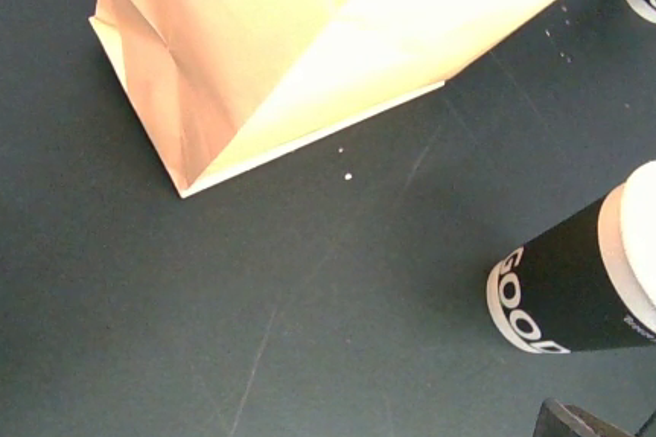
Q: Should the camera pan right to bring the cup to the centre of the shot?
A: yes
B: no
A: A
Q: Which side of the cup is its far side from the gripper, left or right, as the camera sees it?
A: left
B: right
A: B
